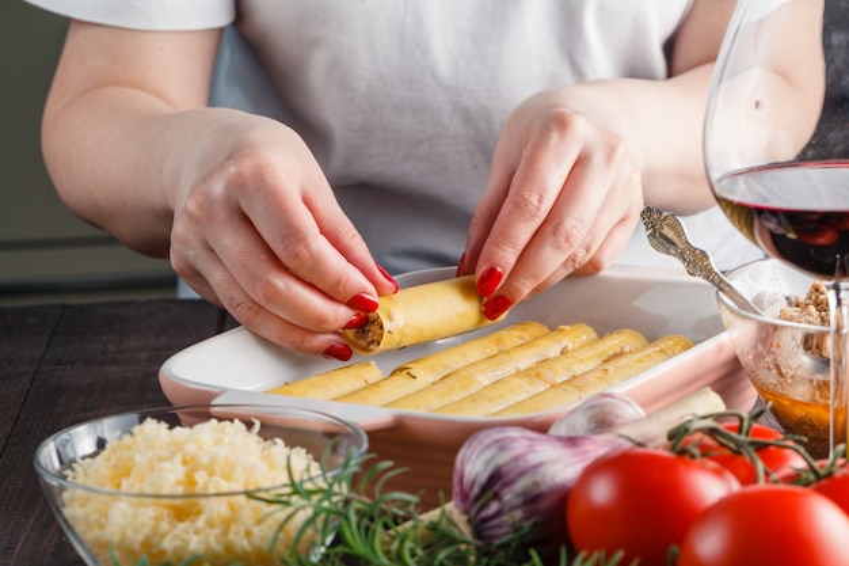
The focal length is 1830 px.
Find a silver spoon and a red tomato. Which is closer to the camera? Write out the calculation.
Silver spoon: at (704, 266), depth ≈ 116.4 cm
Red tomato: at (764, 454), depth ≈ 84.6 cm
Comparison: 84.6 < 116.4
Answer: red tomato
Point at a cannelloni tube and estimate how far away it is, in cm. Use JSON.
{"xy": [442, 365], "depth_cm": 113.4}
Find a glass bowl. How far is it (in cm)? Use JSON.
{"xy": [781, 349], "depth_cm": 99.0}
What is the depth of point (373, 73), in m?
1.475
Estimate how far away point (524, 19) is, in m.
1.475
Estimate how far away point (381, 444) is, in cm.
96.7
